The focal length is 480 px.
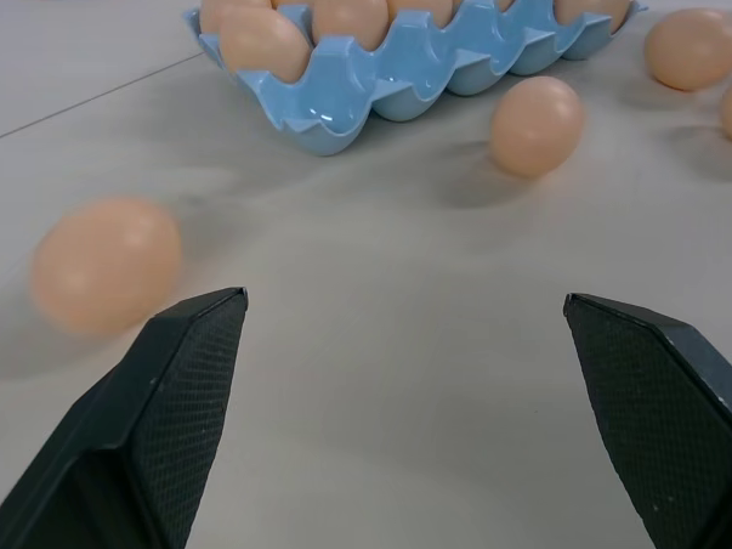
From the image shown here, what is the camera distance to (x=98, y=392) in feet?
0.206

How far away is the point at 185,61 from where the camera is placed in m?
0.293

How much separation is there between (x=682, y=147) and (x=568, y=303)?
0.601ft

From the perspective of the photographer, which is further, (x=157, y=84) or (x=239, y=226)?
(x=157, y=84)

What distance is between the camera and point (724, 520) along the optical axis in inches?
2.30

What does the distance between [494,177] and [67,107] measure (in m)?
0.234

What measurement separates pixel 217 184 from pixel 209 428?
0.518ft

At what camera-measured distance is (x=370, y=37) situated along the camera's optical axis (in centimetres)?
23.4

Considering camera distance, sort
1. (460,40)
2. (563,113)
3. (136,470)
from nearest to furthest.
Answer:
(136,470) → (563,113) → (460,40)

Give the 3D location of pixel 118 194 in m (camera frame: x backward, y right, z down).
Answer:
(-0.213, -0.111, -0.036)

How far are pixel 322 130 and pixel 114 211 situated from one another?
86 mm

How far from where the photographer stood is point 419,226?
197mm

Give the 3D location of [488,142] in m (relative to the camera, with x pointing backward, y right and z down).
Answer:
(-0.234, 0.060, -0.065)

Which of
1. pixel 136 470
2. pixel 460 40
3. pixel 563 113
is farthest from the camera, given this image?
pixel 460 40

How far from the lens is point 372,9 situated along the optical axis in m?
0.230

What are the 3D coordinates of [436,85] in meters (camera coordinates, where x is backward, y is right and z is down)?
(-0.223, 0.033, -0.089)

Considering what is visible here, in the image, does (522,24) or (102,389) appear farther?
(522,24)

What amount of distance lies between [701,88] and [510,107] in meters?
0.145

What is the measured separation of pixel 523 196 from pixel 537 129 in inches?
1.16

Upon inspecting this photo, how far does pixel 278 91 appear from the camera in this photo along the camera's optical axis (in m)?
0.214

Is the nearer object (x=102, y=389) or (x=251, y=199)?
(x=102, y=389)

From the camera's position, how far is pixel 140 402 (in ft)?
0.198

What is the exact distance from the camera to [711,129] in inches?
9.51
